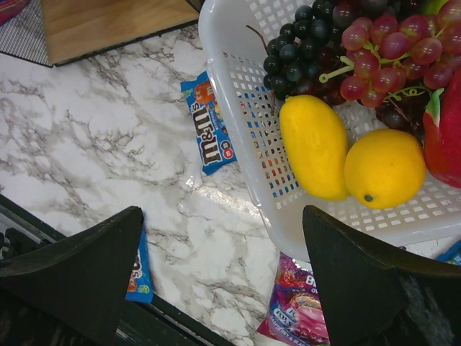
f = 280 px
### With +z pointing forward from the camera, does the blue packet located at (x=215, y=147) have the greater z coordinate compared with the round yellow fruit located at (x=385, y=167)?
Yes.

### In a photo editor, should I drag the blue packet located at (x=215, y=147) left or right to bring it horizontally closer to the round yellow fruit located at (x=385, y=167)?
Right.

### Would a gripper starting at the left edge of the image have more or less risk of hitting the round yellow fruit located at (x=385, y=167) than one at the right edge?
Less.

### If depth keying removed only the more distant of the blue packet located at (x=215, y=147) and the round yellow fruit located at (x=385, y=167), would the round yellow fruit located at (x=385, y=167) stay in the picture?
Yes.

